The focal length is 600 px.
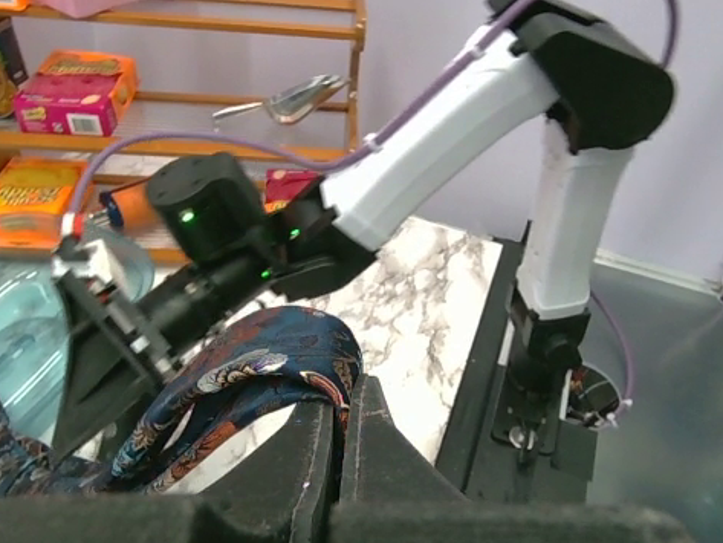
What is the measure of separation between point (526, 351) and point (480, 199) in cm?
37.6

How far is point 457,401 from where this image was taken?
0.68 meters

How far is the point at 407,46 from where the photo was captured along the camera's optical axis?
32.77 inches

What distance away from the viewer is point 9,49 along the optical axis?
27.63 inches

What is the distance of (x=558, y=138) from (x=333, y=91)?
0.39m

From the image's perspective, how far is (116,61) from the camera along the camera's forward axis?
793 millimetres

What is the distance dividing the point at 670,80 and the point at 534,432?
0.39 m

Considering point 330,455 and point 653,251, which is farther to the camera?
point 653,251

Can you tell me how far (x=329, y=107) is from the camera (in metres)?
0.82

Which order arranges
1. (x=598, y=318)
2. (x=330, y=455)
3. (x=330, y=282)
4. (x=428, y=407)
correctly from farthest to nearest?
(x=598, y=318) > (x=428, y=407) > (x=330, y=282) > (x=330, y=455)

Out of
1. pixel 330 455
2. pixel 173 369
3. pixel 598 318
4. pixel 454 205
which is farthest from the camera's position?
pixel 454 205

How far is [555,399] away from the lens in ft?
2.21

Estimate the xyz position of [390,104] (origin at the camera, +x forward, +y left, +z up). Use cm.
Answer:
(89.1, -4.3, 24.2)

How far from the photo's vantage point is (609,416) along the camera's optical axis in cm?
67.4

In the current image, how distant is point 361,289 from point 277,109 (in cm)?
25.4

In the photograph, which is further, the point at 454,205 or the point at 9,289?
the point at 454,205

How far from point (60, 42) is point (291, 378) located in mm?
883

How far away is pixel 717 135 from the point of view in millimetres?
775

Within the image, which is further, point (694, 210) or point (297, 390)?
point (694, 210)

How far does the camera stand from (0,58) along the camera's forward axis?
2.279 feet

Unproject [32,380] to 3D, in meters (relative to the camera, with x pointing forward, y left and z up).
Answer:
(0.654, 0.361, -0.120)

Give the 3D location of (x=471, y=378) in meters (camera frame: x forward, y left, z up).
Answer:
(0.708, -0.132, -0.128)

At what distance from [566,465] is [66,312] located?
1.665 ft
